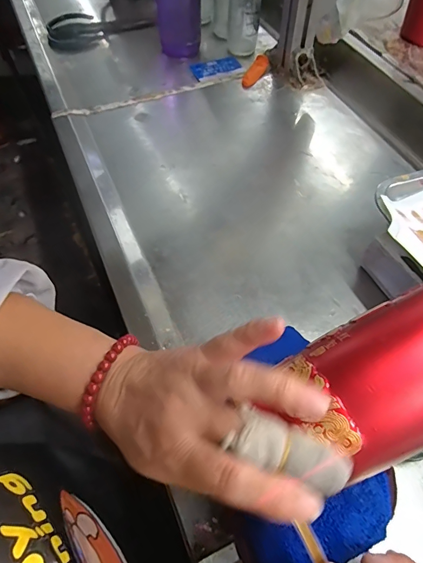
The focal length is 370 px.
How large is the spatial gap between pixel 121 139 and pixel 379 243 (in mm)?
412

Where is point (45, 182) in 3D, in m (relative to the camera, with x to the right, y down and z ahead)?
(-0.318, -0.189, 0.716)

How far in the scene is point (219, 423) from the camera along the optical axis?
19.2 centimetres

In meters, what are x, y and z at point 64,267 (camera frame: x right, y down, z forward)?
(-0.245, -0.024, 0.622)

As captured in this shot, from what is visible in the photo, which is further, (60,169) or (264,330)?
(60,169)

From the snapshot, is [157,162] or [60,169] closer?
[157,162]

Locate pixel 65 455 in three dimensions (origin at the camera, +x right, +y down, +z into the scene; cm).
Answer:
(-13.3, 15.8, 34.1)

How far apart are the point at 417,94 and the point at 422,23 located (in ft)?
0.62

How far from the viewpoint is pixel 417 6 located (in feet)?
1.97

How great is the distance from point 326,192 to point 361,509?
0.37 m

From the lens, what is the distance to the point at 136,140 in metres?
0.59

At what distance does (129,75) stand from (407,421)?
64.5cm

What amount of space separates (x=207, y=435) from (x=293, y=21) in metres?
0.61

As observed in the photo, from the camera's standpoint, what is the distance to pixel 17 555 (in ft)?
0.59

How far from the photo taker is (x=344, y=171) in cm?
49.5

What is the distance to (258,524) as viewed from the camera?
9.49 inches

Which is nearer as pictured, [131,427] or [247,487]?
[247,487]

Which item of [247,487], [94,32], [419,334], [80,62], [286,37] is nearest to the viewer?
[247,487]

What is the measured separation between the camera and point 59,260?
626 millimetres

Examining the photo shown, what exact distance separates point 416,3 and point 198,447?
29.44 inches

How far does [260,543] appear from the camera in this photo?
236 mm

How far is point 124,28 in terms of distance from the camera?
0.71 meters

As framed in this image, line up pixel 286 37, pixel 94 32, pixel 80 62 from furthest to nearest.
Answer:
pixel 94 32 → pixel 80 62 → pixel 286 37
